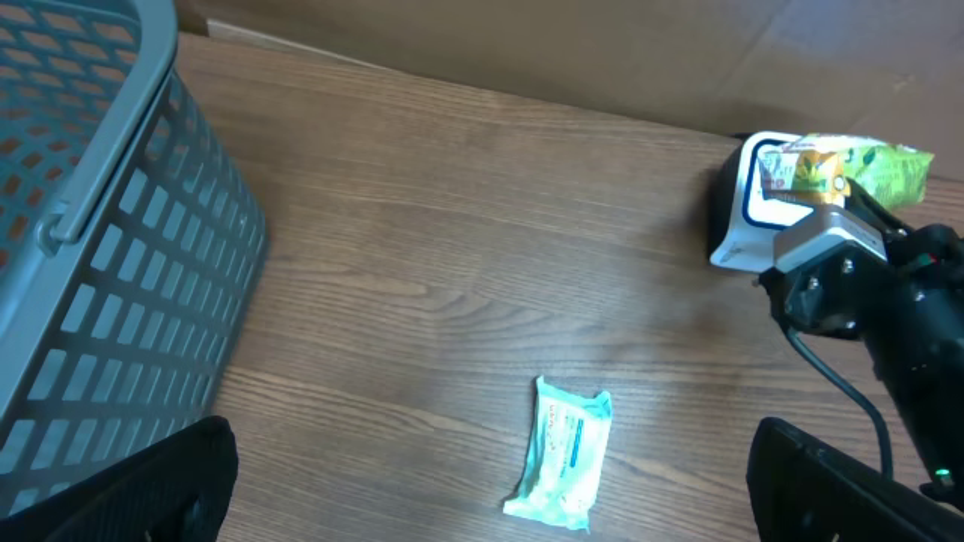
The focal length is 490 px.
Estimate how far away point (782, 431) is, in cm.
8.2
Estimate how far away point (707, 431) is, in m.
0.474
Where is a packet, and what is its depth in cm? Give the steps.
Location: (553, 502)
Edges: (530, 446), (601, 464)
Apparent size = √((601 - 530)² + (464 - 446)²) = 73 px
True size ≈ 6.6 cm
Distance from the camera = focal length × true size / apparent size = 490 × 6.6 / 73 = 44.3 cm
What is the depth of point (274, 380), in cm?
48.6
